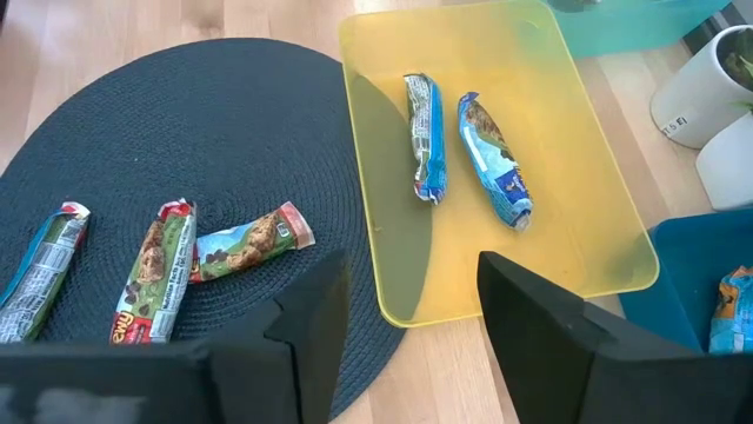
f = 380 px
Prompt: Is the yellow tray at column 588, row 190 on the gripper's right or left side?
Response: right

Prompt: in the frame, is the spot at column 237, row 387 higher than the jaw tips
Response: no

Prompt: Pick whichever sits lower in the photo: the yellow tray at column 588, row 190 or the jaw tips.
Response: the jaw tips

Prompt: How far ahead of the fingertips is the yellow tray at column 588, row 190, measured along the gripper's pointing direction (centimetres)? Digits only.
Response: 19.2

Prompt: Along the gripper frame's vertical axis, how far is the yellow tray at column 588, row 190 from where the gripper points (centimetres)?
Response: down 3.4

